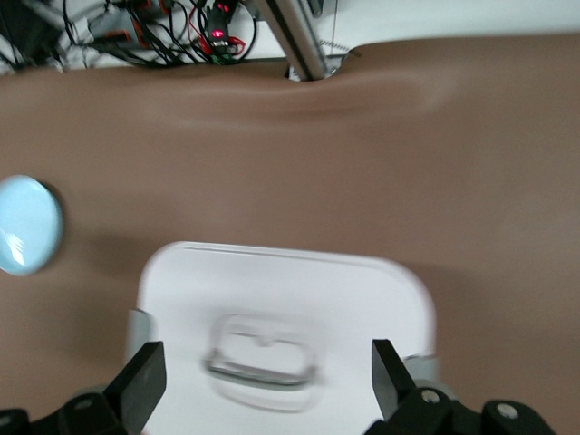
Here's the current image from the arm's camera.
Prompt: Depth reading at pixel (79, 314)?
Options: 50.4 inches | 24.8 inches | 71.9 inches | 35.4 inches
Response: 24.8 inches

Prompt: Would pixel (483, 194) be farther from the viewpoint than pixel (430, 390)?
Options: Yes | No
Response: Yes

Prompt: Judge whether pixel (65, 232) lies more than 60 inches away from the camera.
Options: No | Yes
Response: No

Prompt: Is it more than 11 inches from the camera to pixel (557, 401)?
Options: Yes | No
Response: Yes

